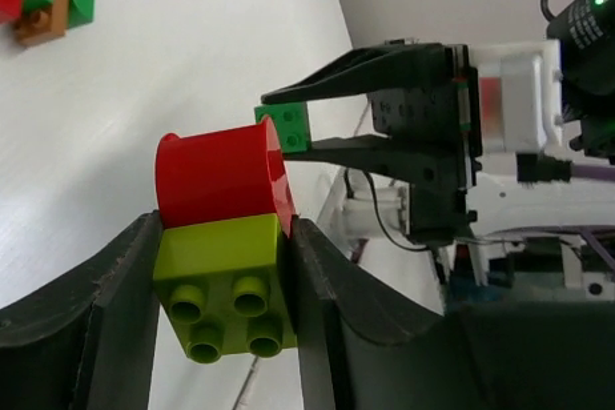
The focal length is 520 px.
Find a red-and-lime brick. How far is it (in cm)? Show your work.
Location: (222, 242)
Edges: (221, 130), (226, 354)
Apparent span = sqrt((226 - 221)^2 + (354 - 130)^2) = 224 px
Physical span: about 5.9 cm
Distance from the camera = focal length * physical span / apparent span = 520 * 5.9 / 224 = 13.7 cm
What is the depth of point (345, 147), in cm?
32.5
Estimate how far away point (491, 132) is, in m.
0.257
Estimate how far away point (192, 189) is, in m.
0.139
